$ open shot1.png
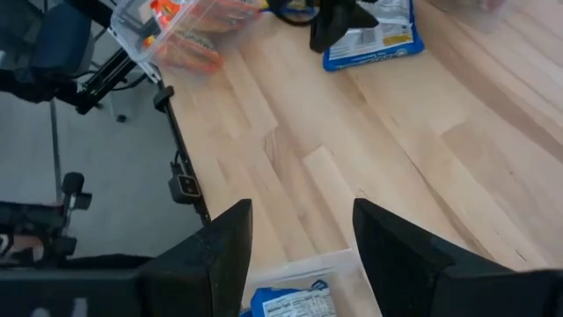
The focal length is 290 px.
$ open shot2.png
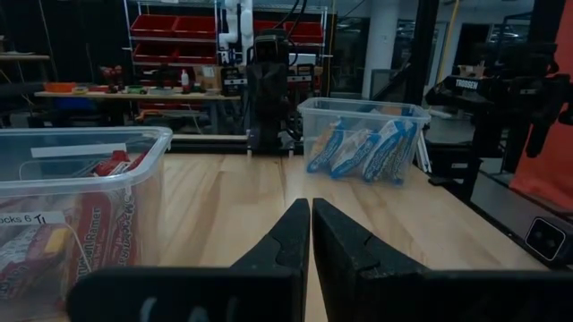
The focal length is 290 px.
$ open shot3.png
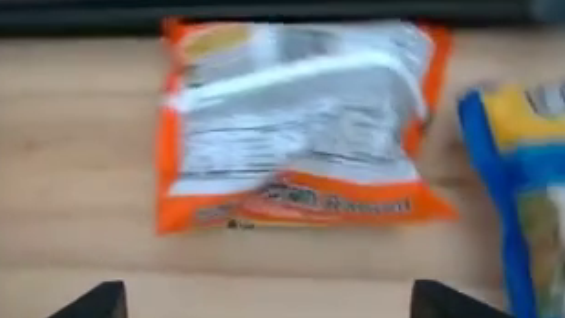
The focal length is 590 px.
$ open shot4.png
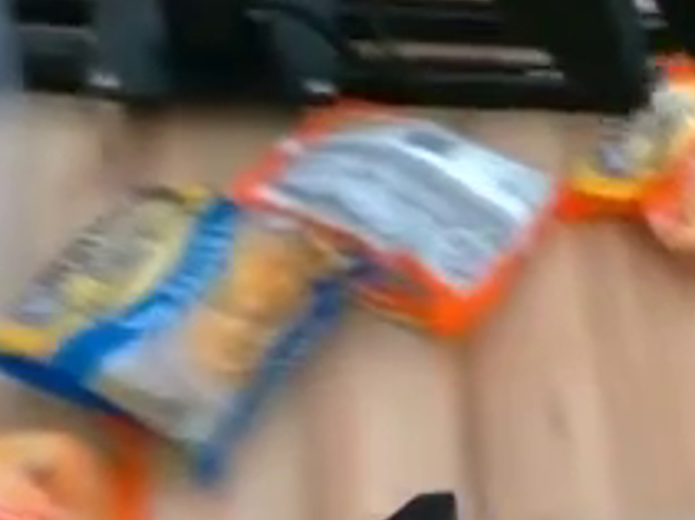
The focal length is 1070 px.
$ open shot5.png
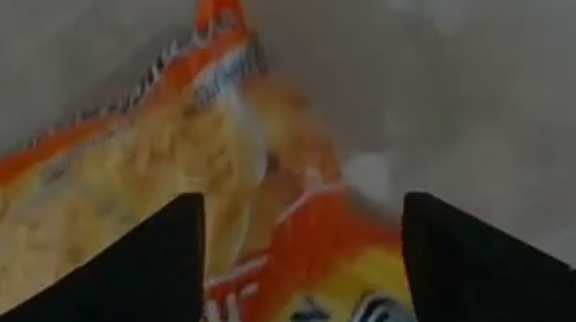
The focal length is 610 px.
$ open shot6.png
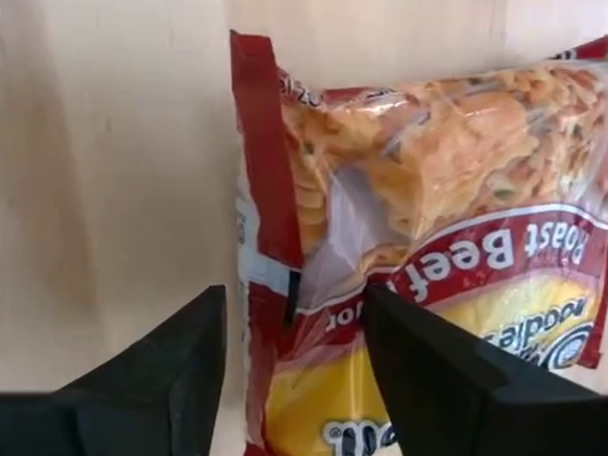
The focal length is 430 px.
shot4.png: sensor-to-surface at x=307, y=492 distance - 45.6 cm
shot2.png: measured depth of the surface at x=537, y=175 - 266.2 cm
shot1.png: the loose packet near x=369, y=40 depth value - 43.5 cm
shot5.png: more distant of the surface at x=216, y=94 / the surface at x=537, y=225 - The surface at x=537, y=225
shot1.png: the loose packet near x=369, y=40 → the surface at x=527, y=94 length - 21.5 cm
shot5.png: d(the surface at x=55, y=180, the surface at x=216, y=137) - 3.9 cm
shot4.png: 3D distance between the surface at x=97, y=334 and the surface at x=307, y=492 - 10.5 cm
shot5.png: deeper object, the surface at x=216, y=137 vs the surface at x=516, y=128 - The surface at x=516, y=128
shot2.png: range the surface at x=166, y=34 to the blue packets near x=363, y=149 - 393.3 cm
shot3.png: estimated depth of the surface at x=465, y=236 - 29.8 cm
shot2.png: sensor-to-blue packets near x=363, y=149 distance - 60.2 cm
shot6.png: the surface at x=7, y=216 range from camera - 9.0 cm
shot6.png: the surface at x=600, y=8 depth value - 16.3 cm
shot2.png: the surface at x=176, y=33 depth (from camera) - 373.2 cm
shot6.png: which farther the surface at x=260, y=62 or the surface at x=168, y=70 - The surface at x=168, y=70
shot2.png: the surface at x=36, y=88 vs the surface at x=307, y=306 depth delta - 282.3 cm
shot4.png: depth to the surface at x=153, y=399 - 43.7 cm
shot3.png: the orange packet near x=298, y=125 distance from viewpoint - 28.0 cm
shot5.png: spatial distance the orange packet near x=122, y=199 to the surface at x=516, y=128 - 10.7 cm
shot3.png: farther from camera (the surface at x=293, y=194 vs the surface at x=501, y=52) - The surface at x=501, y=52
